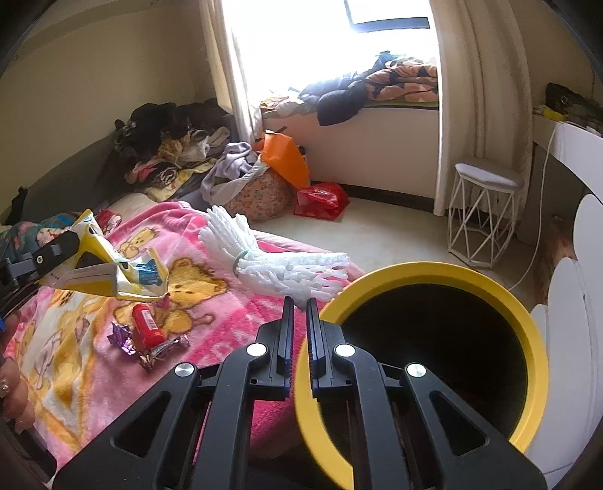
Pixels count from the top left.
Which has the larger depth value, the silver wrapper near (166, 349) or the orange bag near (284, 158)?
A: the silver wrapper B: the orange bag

B

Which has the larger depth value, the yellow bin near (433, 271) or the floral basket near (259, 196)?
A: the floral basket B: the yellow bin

A

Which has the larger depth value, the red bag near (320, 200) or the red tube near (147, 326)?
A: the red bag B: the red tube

A

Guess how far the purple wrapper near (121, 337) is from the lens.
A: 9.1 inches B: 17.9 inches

A

